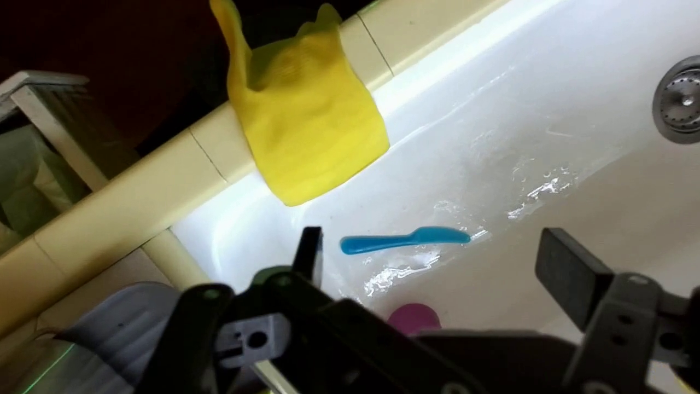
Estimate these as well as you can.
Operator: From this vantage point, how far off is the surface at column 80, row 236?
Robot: 32.1 cm
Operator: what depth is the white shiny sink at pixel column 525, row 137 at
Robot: 51.8 cm
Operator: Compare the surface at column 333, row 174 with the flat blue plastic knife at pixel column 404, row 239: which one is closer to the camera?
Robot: the surface at column 333, row 174
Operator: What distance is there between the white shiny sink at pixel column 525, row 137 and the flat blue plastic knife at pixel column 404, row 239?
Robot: 20.5 cm
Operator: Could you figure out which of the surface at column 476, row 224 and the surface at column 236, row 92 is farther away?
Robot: the surface at column 476, row 224
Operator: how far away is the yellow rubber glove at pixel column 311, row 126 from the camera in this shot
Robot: 31.2 cm
